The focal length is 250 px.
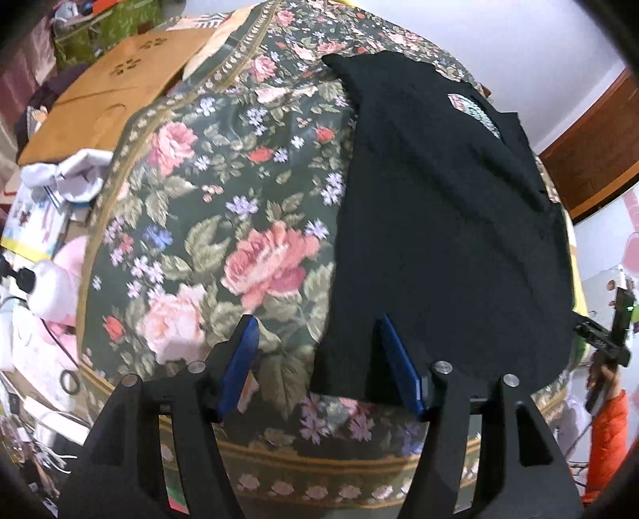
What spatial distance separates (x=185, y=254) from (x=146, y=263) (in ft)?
0.11

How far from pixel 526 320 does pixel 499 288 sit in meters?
0.03

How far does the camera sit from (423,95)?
22.2 centimetres

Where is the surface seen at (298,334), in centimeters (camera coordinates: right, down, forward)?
(-1.2, 3.8, 11.9)

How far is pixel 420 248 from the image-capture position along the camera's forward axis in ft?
0.46

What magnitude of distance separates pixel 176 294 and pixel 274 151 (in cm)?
14.7

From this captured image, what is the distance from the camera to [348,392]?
10.2 cm

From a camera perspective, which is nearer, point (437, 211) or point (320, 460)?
point (320, 460)

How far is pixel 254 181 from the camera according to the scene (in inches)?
7.71

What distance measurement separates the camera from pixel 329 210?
15.7 cm

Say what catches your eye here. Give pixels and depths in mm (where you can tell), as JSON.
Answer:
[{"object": "floral bedspread", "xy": [224, 224], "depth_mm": 171}, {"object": "wooden board", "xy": [108, 92]}, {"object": "black T-shirt", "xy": [439, 224], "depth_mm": 148}, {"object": "wooden door", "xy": [591, 160]}]

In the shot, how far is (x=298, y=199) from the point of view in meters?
0.17

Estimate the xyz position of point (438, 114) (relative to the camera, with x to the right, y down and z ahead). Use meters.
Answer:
(0.121, -0.147, 0.200)

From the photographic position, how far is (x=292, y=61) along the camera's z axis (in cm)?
35.9

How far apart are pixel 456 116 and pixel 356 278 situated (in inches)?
8.65

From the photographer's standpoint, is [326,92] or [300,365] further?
[326,92]

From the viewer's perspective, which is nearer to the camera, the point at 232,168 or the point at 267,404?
the point at 267,404

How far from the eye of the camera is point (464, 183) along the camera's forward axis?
16.5 cm
